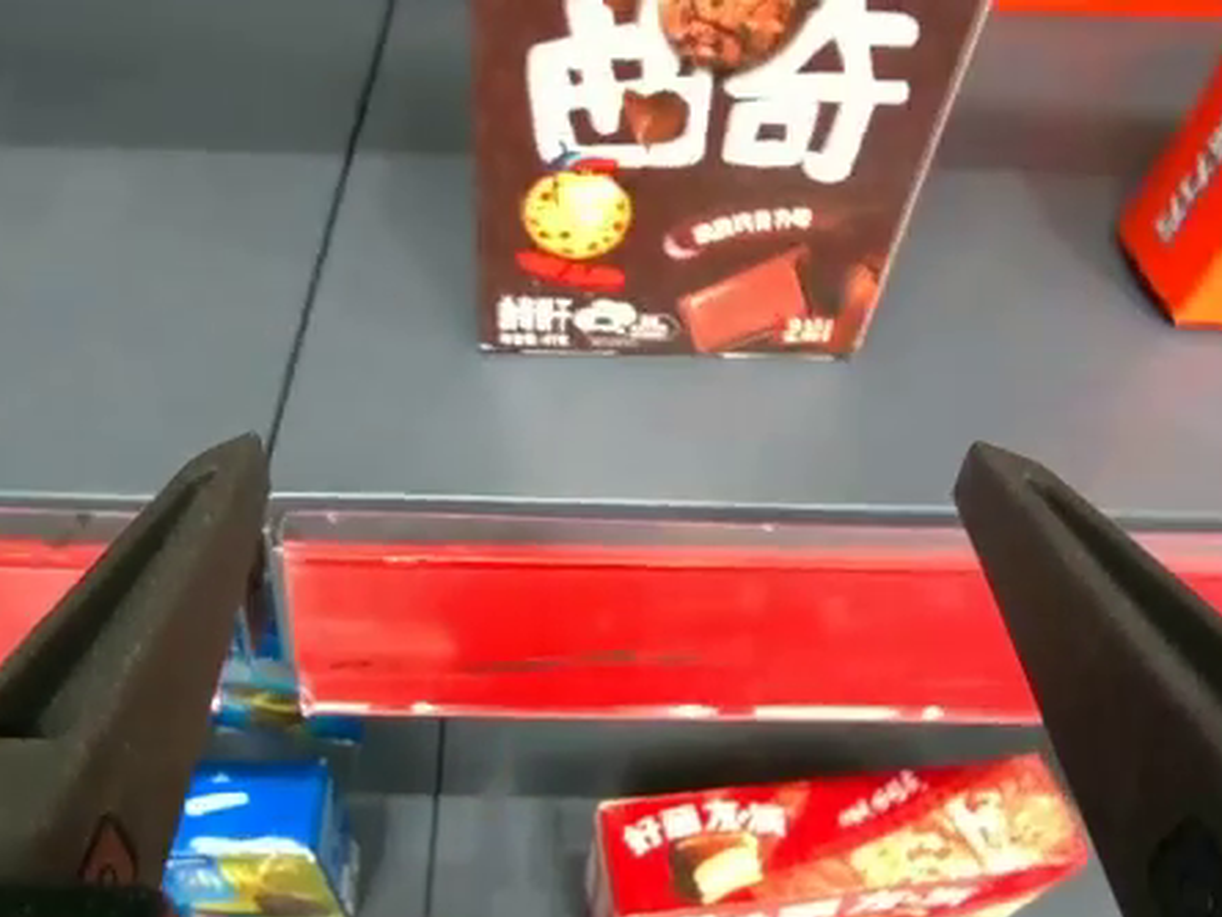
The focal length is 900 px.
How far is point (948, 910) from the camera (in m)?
0.46
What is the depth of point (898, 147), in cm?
18.0
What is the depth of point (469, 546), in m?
0.19
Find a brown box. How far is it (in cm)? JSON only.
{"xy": [711, 166], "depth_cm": 18.2}
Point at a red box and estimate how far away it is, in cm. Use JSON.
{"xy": [835, 855], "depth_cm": 43.0}
